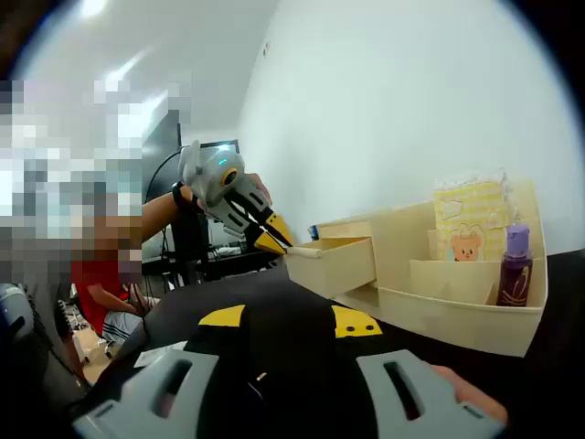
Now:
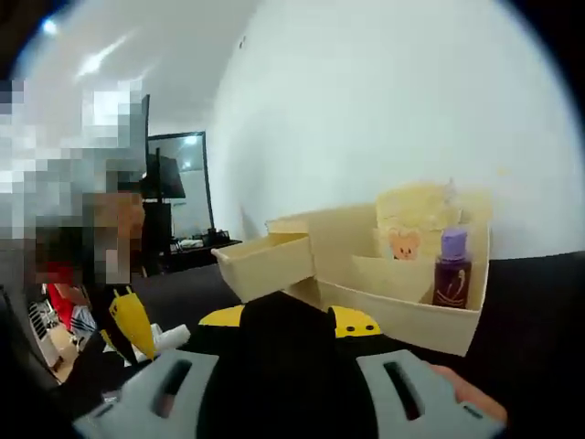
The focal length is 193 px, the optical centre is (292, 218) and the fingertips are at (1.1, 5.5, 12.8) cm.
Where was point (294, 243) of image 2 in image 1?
[356, 244]
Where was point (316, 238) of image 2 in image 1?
[377, 239]
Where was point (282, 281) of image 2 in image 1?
[342, 287]
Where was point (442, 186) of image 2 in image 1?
[500, 180]
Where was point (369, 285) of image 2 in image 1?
[431, 289]
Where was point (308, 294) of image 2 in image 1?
[361, 301]
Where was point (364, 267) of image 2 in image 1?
[424, 271]
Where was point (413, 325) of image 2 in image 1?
[474, 327]
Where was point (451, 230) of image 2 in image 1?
[515, 227]
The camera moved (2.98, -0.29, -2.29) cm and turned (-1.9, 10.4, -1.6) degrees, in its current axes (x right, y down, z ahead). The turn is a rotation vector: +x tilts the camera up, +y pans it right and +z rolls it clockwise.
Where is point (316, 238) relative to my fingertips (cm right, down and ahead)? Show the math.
Same point in image 1: (377, 239)
Lens distortion: too large to triangulate
Depth by eye ≈ 25.9 cm
Right of the camera = (x − centre x) × depth / focal length = (316 − 292) × 25.9 / 193 = 3.2 cm
Down from the camera = (y − centre y) × depth / focal length = (238 − 218) × 25.9 / 193 = 2.7 cm
From the fingertips = (right, down, depth) − fingertips = (3.2, 2.7, 25.9) − (1.1, 5.5, 12.8) = (2.1, -2.8, 13.1) cm
Would the fingertips close on that exact spot? no
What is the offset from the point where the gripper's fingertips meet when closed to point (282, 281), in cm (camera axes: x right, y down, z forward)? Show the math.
Same point in image 1: (342, 287)
Lens distortion: too large to triangulate
Depth by eye ≈ 23.8 cm
Right of the camera ≈ -1.2 cm
Down from the camera ≈ 8.0 cm
From the fingertips = (right, down, depth) − fingertips = (-1.2, 8.0, 23.8) − (1.1, 5.5, 12.8) = (-2.3, 2.5, 11.0) cm
Would the fingertips close on that exact spot? no
